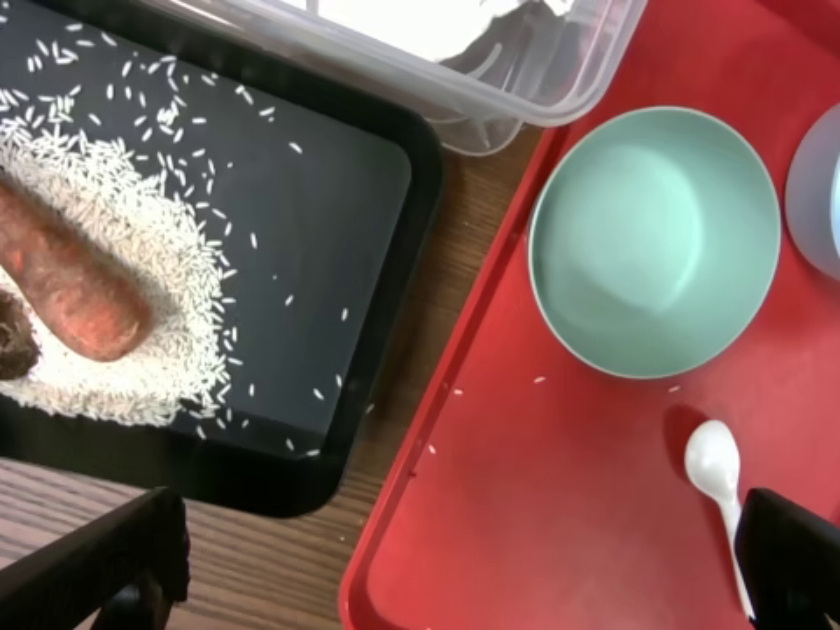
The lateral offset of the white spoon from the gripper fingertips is five inches to the right.
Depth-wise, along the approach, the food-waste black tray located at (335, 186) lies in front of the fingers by eight inches.
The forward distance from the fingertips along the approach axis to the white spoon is seven inches.
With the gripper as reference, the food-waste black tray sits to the left.
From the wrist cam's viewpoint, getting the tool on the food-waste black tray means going up.
